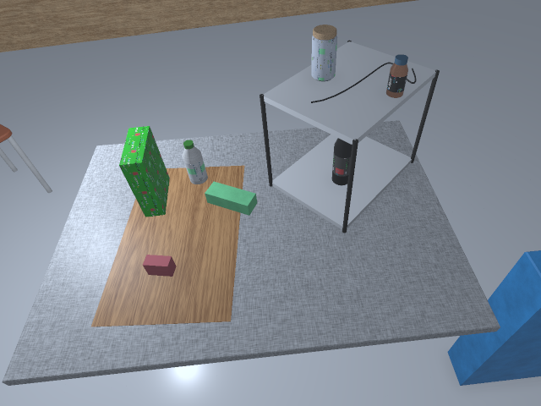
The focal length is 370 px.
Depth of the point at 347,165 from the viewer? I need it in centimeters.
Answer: 110.8
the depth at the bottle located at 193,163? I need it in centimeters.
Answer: 117.5
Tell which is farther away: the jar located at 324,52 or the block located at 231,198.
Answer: block
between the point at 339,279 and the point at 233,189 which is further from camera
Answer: point at 233,189
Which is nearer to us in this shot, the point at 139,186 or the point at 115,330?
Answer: point at 115,330
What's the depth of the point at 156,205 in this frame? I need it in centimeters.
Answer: 112.7
